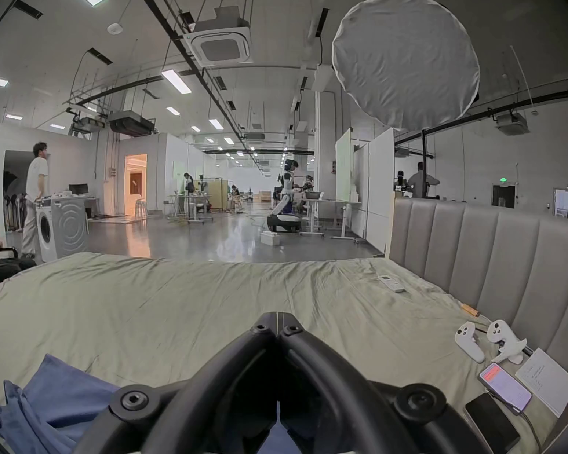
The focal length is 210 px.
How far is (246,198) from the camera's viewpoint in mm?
7502

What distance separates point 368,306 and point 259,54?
663.6 centimetres

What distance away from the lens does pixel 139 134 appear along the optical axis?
575.8 centimetres

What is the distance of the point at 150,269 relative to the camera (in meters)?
0.834

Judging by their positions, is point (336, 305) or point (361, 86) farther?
point (361, 86)

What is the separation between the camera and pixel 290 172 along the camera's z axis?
4.350 meters

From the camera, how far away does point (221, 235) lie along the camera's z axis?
4018 mm

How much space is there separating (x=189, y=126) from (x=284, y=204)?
230.38 inches

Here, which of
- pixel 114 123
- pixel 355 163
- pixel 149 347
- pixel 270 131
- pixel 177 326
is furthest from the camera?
pixel 270 131

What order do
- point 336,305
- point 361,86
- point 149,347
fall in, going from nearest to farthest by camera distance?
1. point 149,347
2. point 336,305
3. point 361,86

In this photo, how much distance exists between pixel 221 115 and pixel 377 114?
728.7cm

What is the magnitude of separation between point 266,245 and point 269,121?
6408 millimetres

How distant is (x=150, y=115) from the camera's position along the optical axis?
18.871ft

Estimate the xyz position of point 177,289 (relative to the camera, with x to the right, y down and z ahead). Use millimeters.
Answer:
(-392, 231, 685)

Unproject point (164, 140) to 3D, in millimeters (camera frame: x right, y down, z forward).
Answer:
(-4161, -3049, 6122)

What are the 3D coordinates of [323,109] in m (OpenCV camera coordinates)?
(1.219, -3.565, 5.641)

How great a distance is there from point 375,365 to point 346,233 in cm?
413.0

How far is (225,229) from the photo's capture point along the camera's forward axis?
15.091 ft

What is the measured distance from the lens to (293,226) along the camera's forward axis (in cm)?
433.4

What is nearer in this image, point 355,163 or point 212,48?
point 212,48

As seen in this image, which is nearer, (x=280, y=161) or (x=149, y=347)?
(x=149, y=347)

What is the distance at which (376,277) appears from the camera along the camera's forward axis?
847 mm

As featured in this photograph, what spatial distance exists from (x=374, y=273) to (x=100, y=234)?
538.4cm
